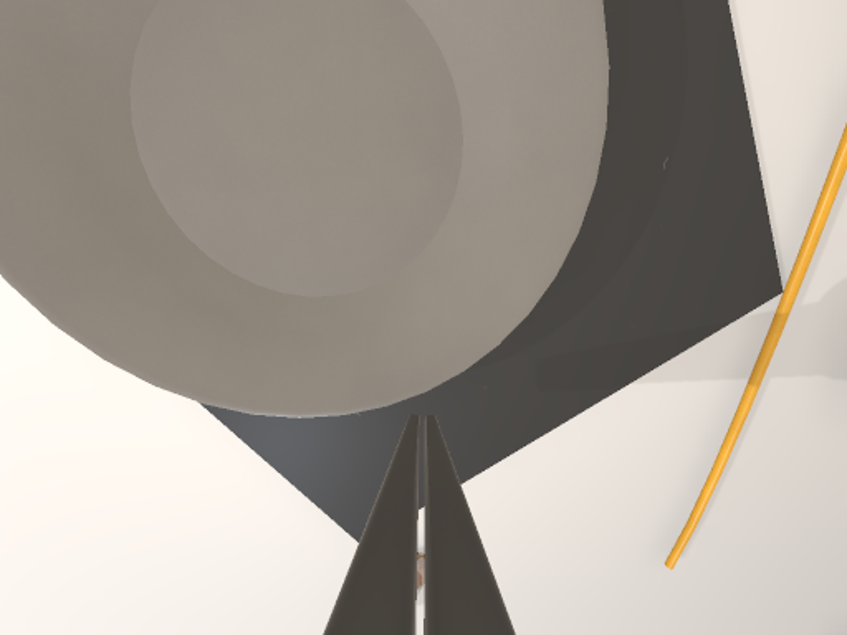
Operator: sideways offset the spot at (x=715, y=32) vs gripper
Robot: Right: 9.8cm.
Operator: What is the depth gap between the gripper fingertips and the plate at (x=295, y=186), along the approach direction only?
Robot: 1.3cm.
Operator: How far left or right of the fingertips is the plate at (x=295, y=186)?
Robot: Left: 4.0cm.
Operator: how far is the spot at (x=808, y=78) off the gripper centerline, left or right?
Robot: Right: 14.2cm.
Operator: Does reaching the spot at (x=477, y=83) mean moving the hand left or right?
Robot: Right.
